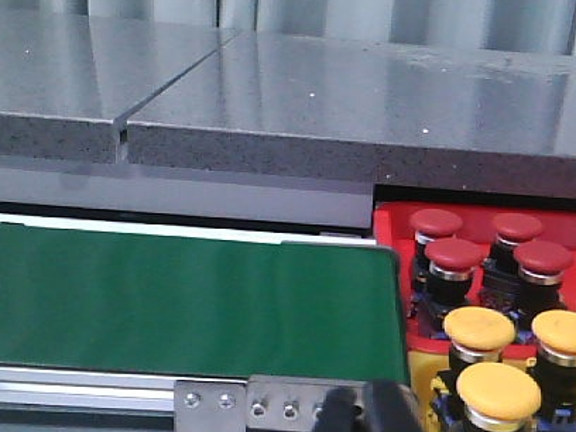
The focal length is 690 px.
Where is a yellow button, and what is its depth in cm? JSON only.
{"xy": [494, 388], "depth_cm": 31.7}
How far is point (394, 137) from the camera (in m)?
0.619
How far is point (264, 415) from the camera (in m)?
0.321
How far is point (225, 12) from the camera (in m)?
1.169
